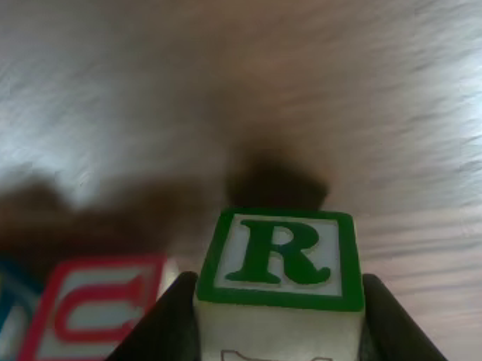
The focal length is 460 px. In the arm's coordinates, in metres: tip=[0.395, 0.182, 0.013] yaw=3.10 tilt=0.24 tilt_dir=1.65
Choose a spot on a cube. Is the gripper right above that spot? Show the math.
Cube: pixel (281, 287)
Where the gripper would land: (274, 297)
Error right in the image ≈ 0.001 m
Error up in the image ≈ 0.015 m
Image right, in the arm's axes = (cos(yaw), sin(yaw)) = (cos(3.10), sin(3.10)) = (-0.999, 0.042)
Image up, in the arm's axes = (-sin(yaw), cos(yaw)) = (-0.042, -0.999)
Move = error right · image right + error up · image up = 0.001 · (-0.999, 0.042) + 0.015 · (-0.042, -0.999) = (-0.002, -0.015) m
New position = tip + move = (0.395, 0.182) + (-0.002, -0.015) = (0.393, 0.167) m
Distance to move = √((-0.002)² + (-0.015)²) = 0.015 m
Lined up (within 0.02 m)? 0.015 < 0.02, so yes
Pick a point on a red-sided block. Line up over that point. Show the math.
Red-sided block: pixel (103, 288)
Where the gripper would land: (274, 297)
Error right in the image ≈ -0.040 m
Error up in the image ≈ -0.009 m
Image right, in the arm's axes = (cos(yaw), sin(yaw)) = (cos(3.10), sin(3.10)) = (-0.999, 0.042)
Image up, in the arm's axes = (-sin(yaw), cos(yaw)) = (-0.042, -0.999)
Move = error right · image right + error up · image up = -0.040 · (-0.999, 0.042) + (-0.009) · (-0.042, -0.999) = (0.040, 0.007) m
New position = tip + move = (0.395, 0.182) + (0.040, 0.007) = (0.435, 0.189) m
Distance to move = √(0.040² + 0.007²) = 0.041 m
Lined up to begin with (within 0.02 m)? 0.041 ≥ 0.02, so no
